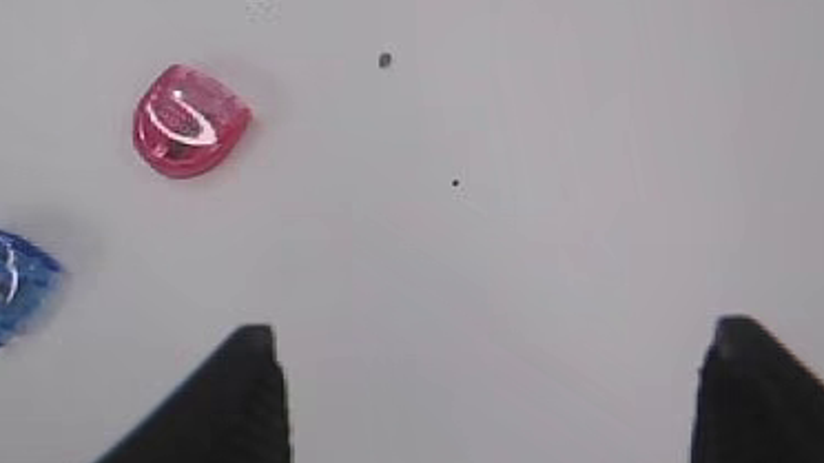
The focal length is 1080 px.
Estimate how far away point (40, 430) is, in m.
0.40
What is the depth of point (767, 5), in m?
0.47
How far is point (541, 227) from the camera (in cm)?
43.9
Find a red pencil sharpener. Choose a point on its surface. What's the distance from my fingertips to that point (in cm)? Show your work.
Where the fingertips would meet: pixel (488, 352), depth ≈ 12.1 cm
Red pencil sharpener: pixel (191, 120), depth ≈ 41.2 cm
Ahead = object depth − fingertip depth = 41.2 − 12.1 = 29.1 cm
Right of the fingertips ≈ -11.5 cm
Down from the fingertips ≈ -2.7 cm
Total distance = √(ahead² + right² + down²) = √(29.1² + (-11.5)² + (-2.7)²) = 31.4 cm
